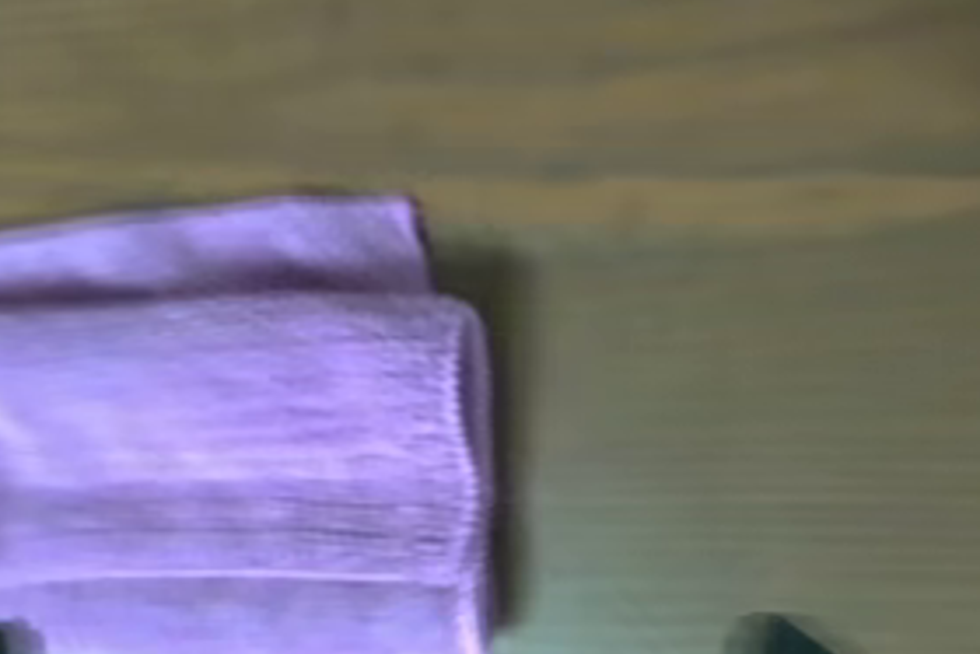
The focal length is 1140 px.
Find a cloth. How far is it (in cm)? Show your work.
Position in the image: (113, 431)
Edges: (22, 232), (22, 620)
Size in the image = 620 - 232 = 388 px
Real size: about 11.4 cm
Distance from the camera = focal length * real size / size in the image = 1140 * 11.4 / 388 = 33.5 cm
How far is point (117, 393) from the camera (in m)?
0.325
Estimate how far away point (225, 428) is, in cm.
31.2
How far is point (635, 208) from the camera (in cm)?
28.0
